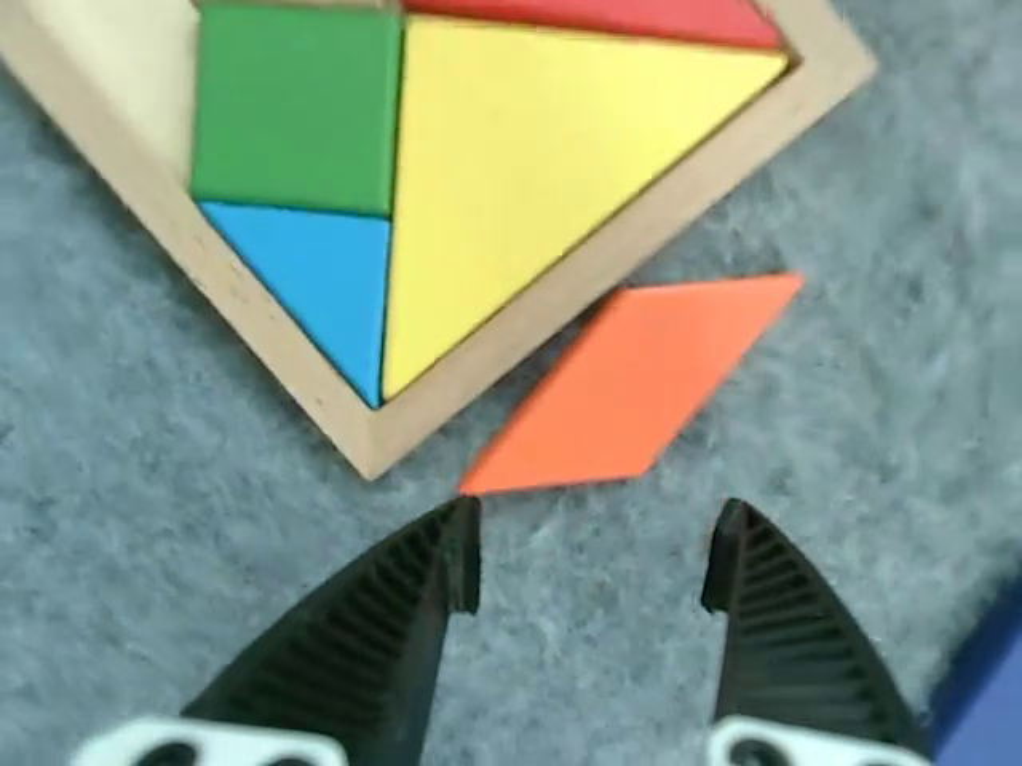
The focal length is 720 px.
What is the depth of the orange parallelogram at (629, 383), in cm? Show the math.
Actual size ≈ 2.6 cm
Opposite edges: (577, 338), (682, 429)
Apparent size = √((682 - 577)² + (429 - 338)²) = 139 px
Distance from the camera = focal length · actual size / apparent size = 720 · 2.6 / 139 = 13.5 cm
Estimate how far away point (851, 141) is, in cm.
13.7
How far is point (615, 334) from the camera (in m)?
0.129
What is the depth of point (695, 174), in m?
0.129
